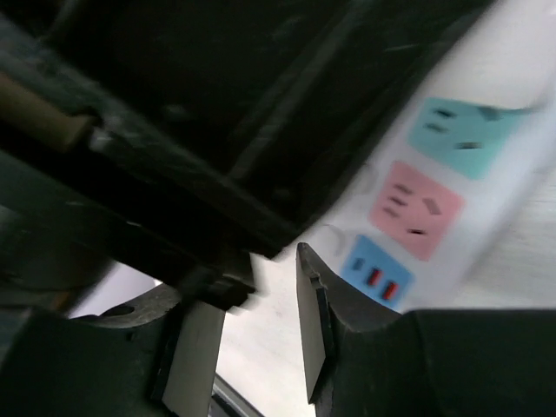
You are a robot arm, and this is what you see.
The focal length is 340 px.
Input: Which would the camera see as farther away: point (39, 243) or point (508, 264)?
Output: point (508, 264)
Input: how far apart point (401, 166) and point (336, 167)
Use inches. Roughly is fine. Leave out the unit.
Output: 4
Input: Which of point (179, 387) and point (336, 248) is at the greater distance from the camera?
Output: point (336, 248)
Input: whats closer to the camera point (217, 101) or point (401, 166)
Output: point (217, 101)
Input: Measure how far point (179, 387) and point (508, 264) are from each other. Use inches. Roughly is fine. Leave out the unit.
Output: 6
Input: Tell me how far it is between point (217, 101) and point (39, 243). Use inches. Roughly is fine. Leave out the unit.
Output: 2
